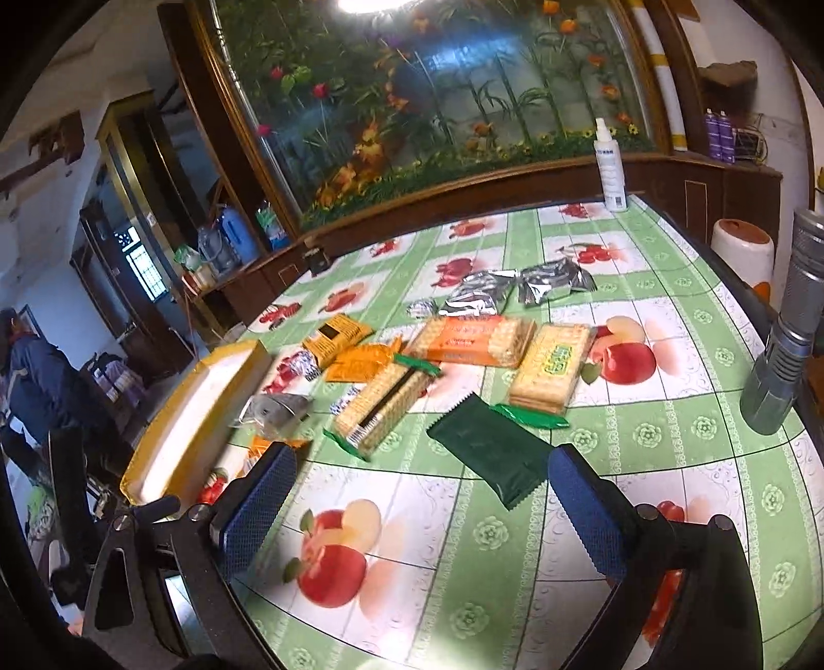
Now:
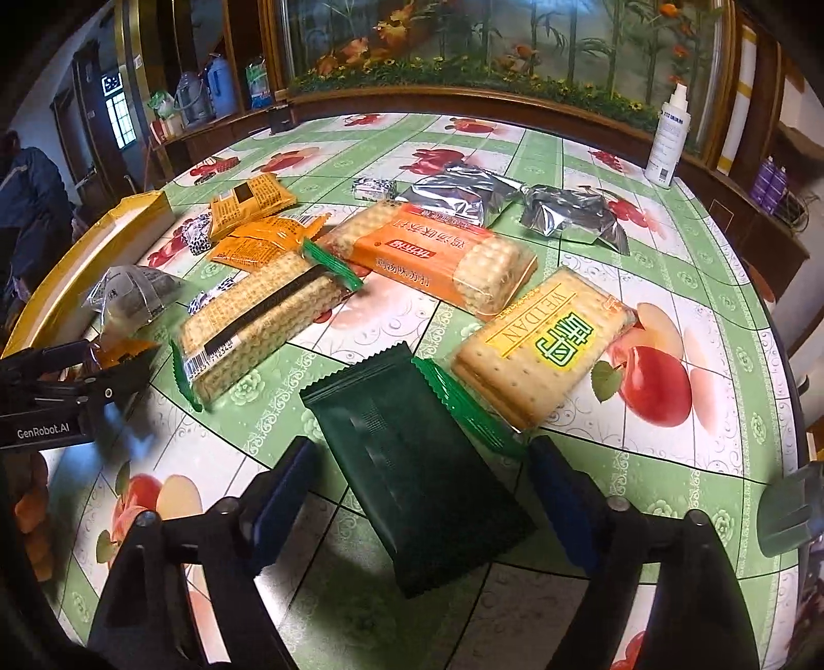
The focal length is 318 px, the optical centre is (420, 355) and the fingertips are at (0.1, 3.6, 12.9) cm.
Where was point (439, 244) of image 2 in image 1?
[475, 334]
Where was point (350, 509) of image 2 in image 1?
[468, 478]
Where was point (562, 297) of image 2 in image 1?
[549, 339]
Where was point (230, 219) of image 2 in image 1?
[330, 351]
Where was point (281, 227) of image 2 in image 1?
[374, 350]
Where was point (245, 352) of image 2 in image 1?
[385, 422]
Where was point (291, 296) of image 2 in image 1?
[403, 386]
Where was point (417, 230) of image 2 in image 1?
[460, 330]
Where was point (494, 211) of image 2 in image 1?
[501, 300]
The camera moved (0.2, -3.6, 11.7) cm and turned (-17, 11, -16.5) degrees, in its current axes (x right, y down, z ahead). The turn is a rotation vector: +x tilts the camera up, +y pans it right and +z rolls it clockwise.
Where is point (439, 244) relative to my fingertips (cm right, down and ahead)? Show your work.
Same point in image 1: (475, 334)
Lens distortion: small
Corrected for the turn = (475, 334) rotated by (17, -11, 16.5) degrees = (433, 245)
Disparity in x = 433 − 439 = -6 px, too small to triangulate
Estimated depth ≈ 16.4 cm
Right of the camera ≈ 1.0 cm
Down from the camera ≈ -6.0 cm
From the fingertips = (right, down, depth) − fingertips = (1.0, -6.0, 16.4) − (0.1, 3.6, 12.9) = (0.9, -9.6, 3.5) cm
Between the fingers? no
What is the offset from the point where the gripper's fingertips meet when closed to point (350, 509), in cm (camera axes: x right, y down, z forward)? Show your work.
Same point in image 1: (468, 478)
Lens distortion: significant, but it mostly cancels in the depth
Corrected for the turn = (468, 478) rotated by (17, -11, 16.5) degrees = (385, 378)
Disparity in y = 378 − 509 = -131 px
Pixels from centre = 378 − 355 = 23 px
Depth = (focal length × move down − pixels from centre × move ahead) / disparity = (318 × (-3.6) − 23 × 11.7) / (-131) = (-1144.8 − 269.1) / (-131) = -1413.9 / (-131) = 10.8 cm
Right of the camera ≈ -2.6 cm
Down from the camera ≈ 5.8 cm
From the fingertips = (right, down, depth) − fingertips = (-2.6, 5.8, 10.8) − (0.1, 3.6, 12.9) = (-2.7, 2.2, -2.1) cm
Between the fingers? maybe
